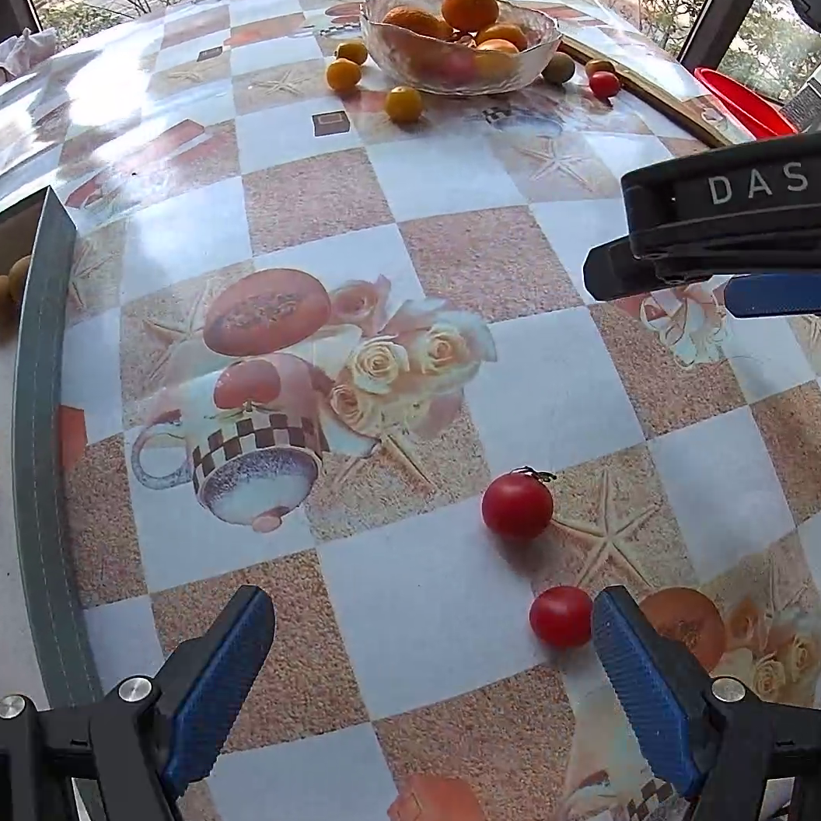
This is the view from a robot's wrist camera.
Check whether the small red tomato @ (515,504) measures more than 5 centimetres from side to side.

no

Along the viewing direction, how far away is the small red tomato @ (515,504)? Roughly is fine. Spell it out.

fifteen centimetres

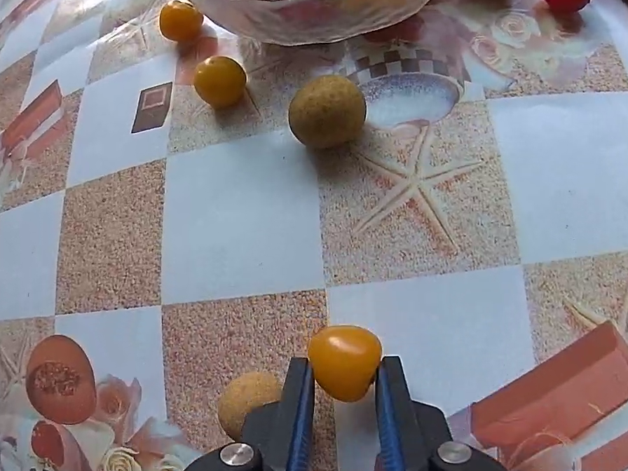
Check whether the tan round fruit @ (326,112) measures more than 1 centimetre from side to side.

yes

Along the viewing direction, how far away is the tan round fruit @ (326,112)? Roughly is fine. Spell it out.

fourteen centimetres

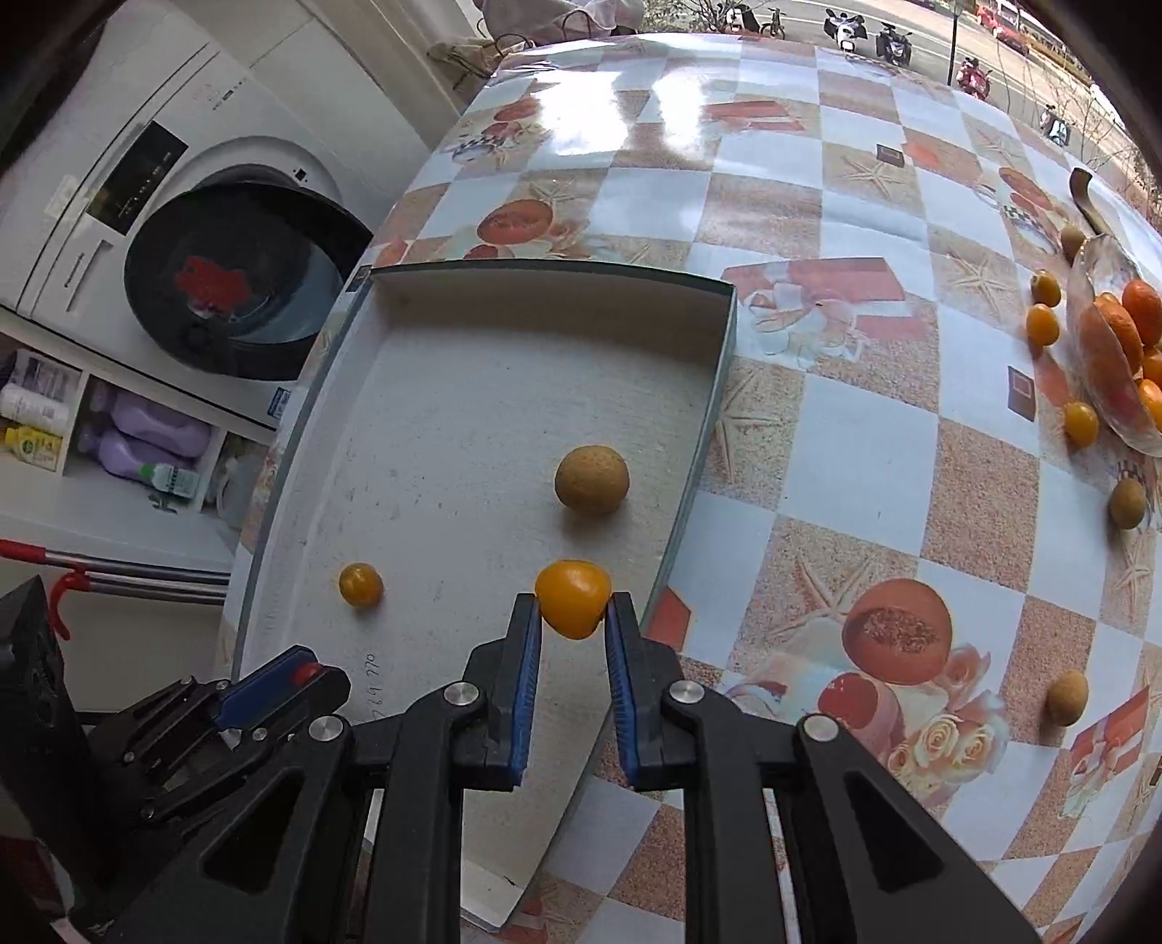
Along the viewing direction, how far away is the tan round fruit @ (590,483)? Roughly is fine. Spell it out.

sixteen centimetres

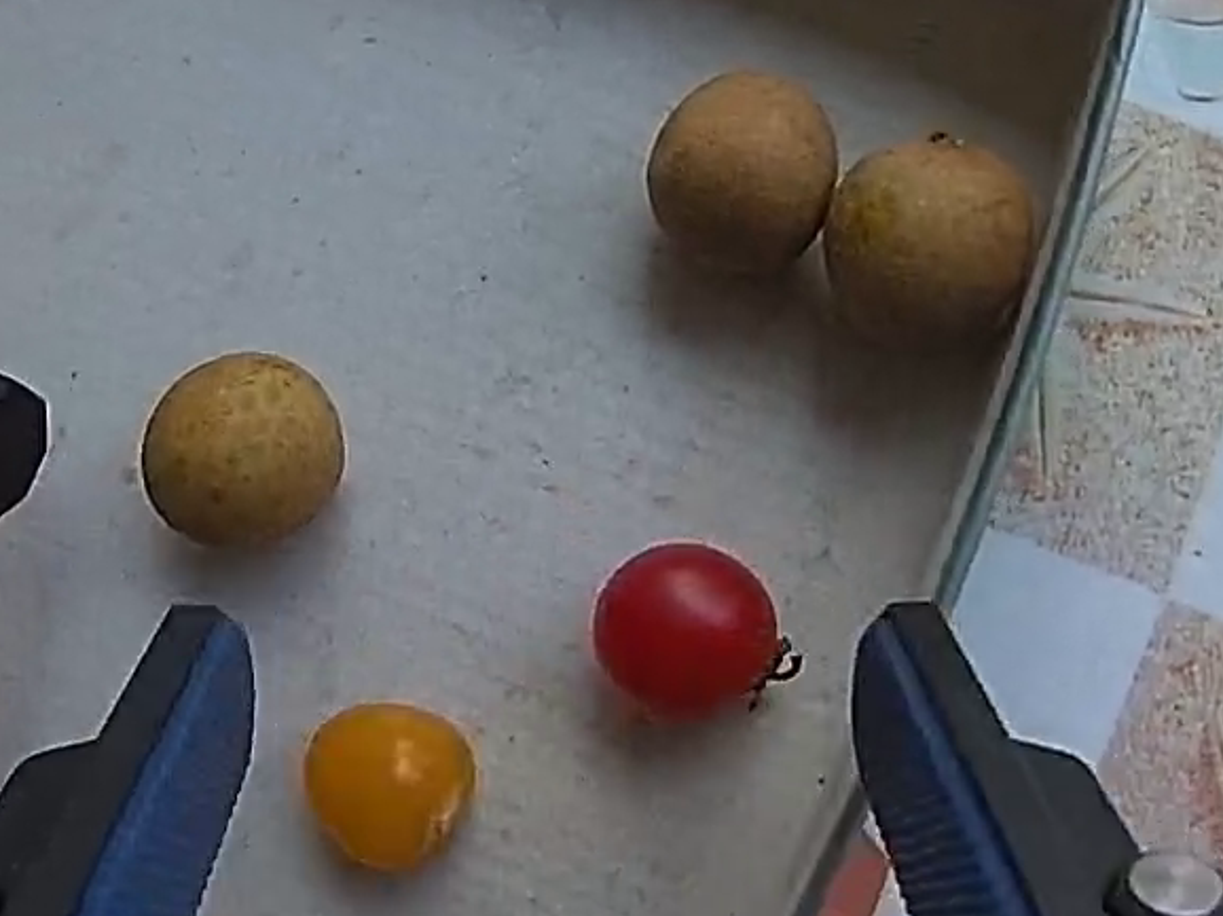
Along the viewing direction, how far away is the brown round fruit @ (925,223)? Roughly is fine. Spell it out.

fifteen centimetres

